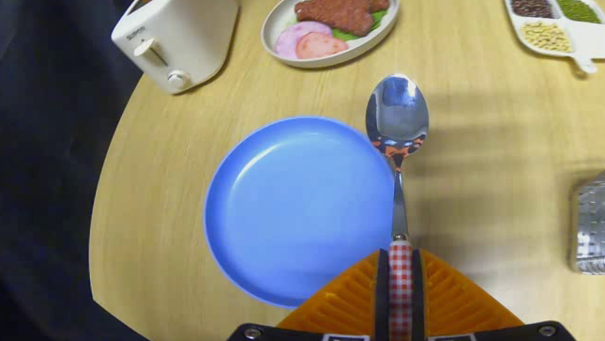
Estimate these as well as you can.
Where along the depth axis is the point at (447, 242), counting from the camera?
244 mm.

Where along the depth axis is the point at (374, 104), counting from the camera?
180 mm.

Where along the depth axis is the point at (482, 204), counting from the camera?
240 mm.

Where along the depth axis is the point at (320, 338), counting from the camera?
77 mm.

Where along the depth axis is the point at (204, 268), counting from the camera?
339 mm.

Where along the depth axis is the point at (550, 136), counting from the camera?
226 mm.

